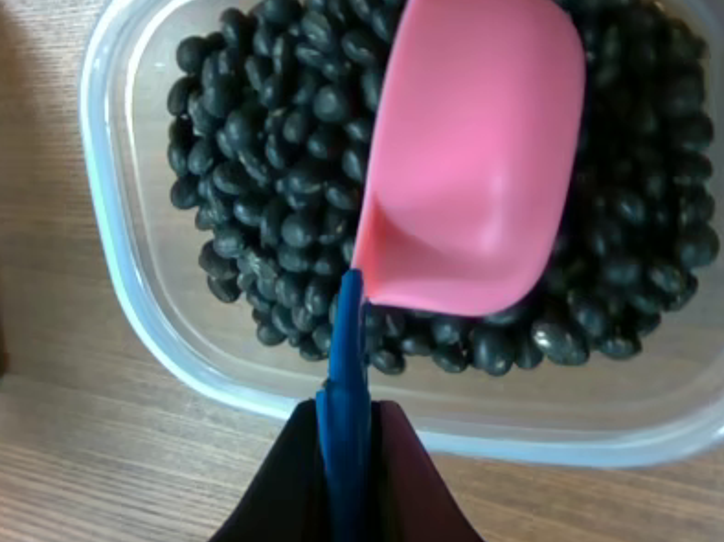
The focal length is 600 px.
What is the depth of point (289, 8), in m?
0.141
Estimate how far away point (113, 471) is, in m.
0.305
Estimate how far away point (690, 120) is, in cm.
13.4
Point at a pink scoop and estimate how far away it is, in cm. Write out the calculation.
Position in the image: (486, 76)
Edges: (376, 131), (571, 170)
Size in the image = √((571 - 376)² + (170 - 131)²) = 199 px
Actual size ≈ 4.0 cm
Distance from the camera = focal length · actual size / size in the image = 600 · 4.0 / 199 = 12.1 cm
